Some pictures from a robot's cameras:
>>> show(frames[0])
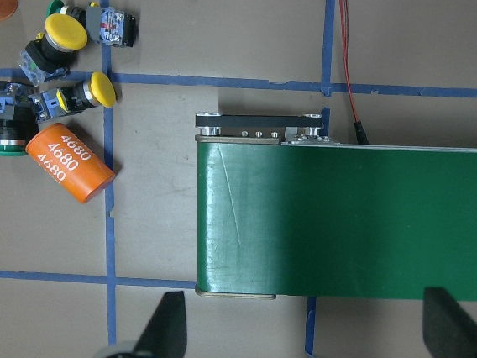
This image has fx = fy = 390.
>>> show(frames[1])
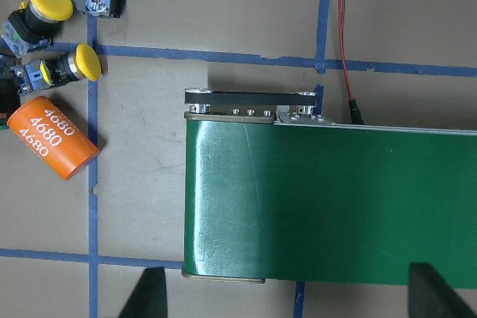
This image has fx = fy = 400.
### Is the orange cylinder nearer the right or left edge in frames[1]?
left

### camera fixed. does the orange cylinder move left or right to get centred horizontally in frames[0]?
right

